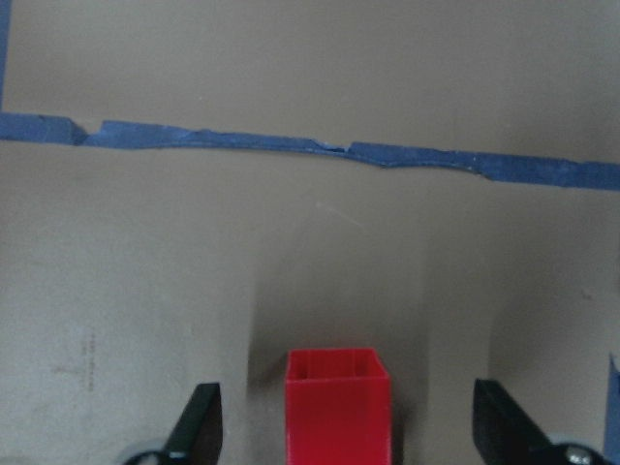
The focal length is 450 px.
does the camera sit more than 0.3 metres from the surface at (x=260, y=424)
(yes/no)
No.
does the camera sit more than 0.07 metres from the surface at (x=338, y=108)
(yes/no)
Yes.
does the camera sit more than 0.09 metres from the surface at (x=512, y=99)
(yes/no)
Yes.
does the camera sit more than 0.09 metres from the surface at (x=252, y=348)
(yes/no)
Yes.
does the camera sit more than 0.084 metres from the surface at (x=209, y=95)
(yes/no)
Yes.
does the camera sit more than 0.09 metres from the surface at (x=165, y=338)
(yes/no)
Yes.
